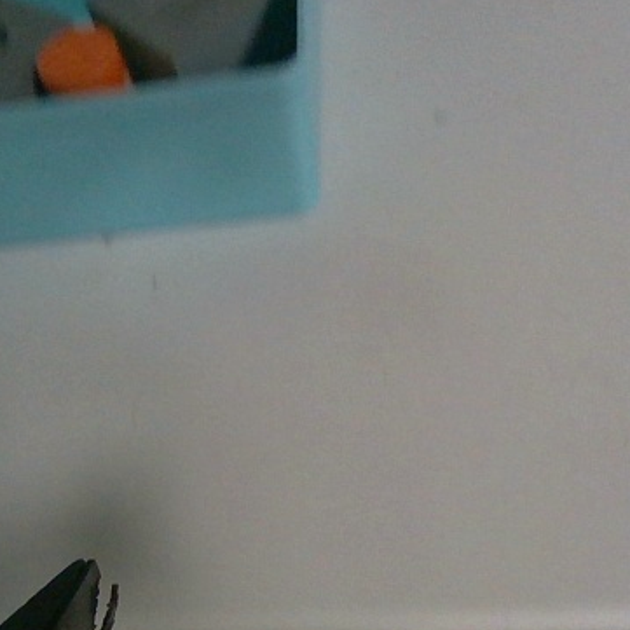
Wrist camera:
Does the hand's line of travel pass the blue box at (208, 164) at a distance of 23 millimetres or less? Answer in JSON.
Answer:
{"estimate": false}
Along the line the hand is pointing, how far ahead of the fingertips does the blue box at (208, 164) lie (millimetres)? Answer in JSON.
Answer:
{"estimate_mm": 305}
